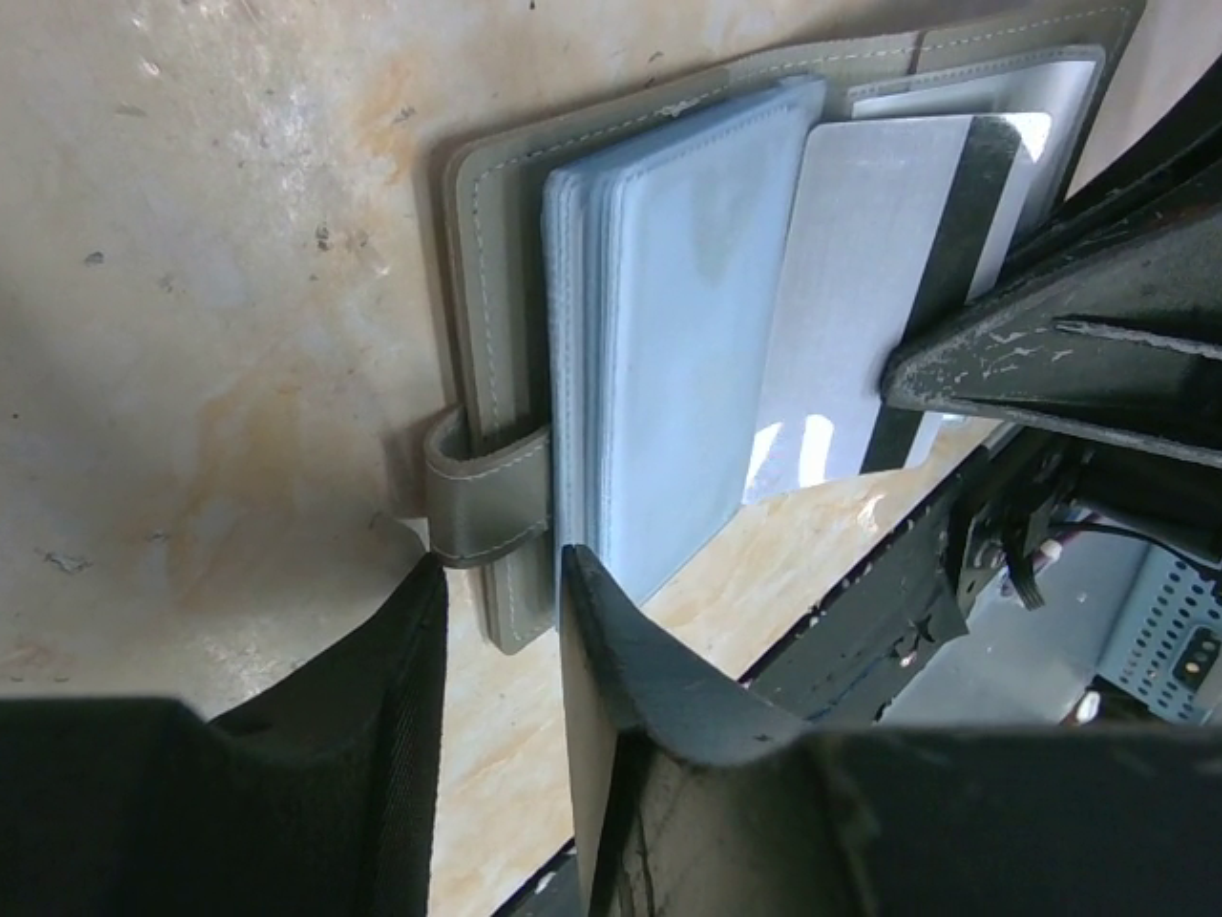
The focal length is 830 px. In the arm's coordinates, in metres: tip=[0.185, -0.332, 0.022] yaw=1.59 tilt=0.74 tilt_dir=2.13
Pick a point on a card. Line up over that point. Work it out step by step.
Card: at (852, 268)
Going straight down, the gripper lands at: (503, 562)
Gap right in the image ~ 0.081 m
Gap up in the image ~ 0.041 m
Image right, in the arm's axes = (cos(yaw), sin(yaw)) = (cos(1.59), sin(1.59)) = (-0.019, 1.000)
Image up, in the arm's axes = (-sin(yaw), cos(yaw)) = (-1.000, -0.019)
Move = gap right * image right + gap up * image up = 0.081 * (-0.019, 1.000) + 0.041 * (-1.000, -0.019) = (-0.043, 0.080) m
New position = tip + move = (0.185, -0.332) + (-0.043, 0.080) = (0.142, -0.252) m
Length of the move = sqrt((-0.043)**2 + 0.080**2) = 0.091 m
Lined up before moving (within 0.02 m)? 0.091 >= 0.02, so no
